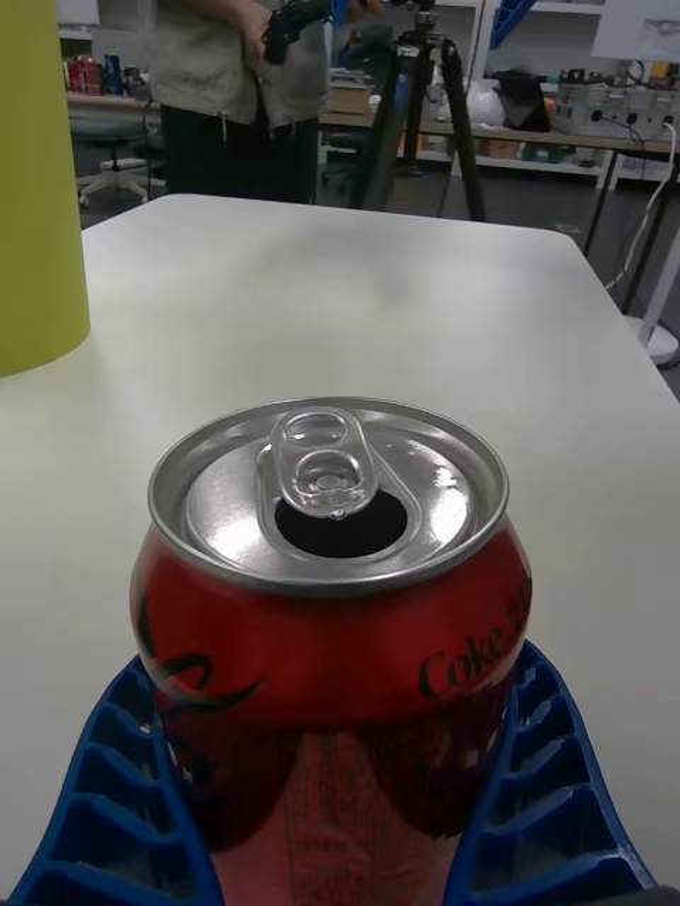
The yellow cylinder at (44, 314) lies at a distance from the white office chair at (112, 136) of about 3.306 metres.
